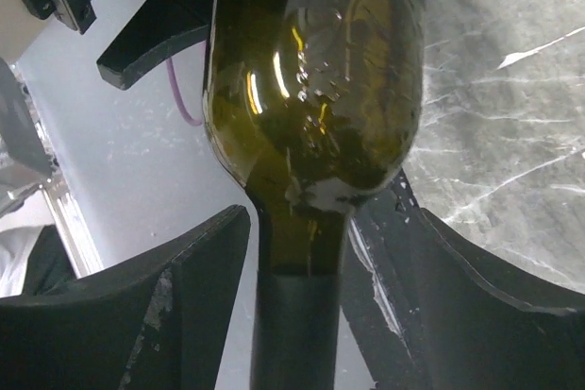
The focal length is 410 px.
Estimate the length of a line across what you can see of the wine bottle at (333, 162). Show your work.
Actual size: about 5.4 cm
Edge pixels: (219, 159), (400, 165)
Size in the image = sqrt((400 - 219)^2 + (165 - 159)^2) = 181 px
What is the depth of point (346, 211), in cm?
12.4
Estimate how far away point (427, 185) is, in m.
0.350
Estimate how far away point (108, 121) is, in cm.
53.8
